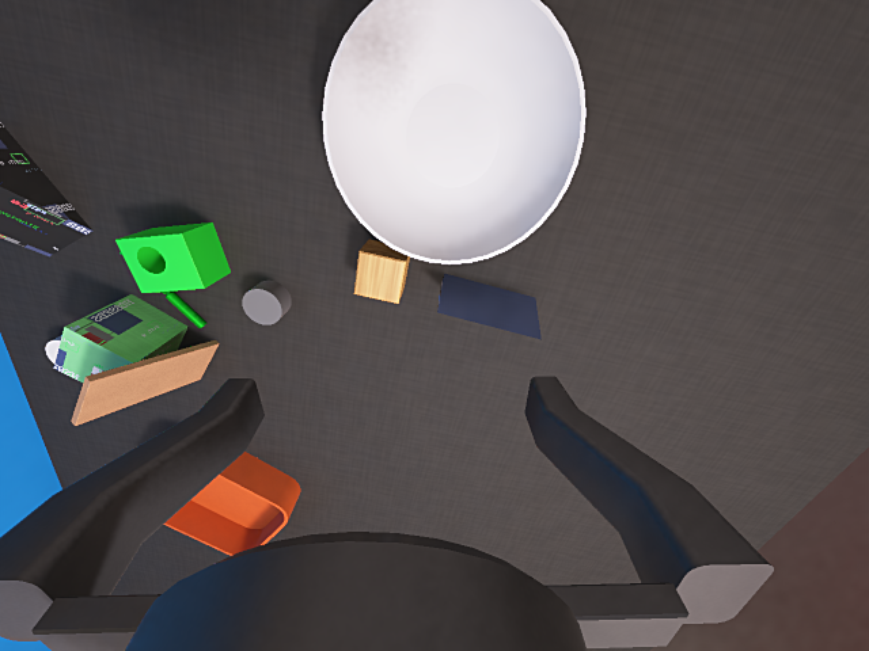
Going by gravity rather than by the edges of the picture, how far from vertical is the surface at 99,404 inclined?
22°.
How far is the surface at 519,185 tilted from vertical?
50°.
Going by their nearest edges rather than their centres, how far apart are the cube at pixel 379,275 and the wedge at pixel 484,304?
1.4 inches.
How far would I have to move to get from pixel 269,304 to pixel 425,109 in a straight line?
9.2 inches.
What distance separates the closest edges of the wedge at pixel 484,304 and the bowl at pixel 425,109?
1.5 inches.
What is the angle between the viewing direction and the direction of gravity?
28°.
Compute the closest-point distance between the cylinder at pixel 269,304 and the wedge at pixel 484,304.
6.3 inches.
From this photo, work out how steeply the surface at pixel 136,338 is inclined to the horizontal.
90°.
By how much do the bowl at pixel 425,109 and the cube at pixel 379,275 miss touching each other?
0.5 inches.
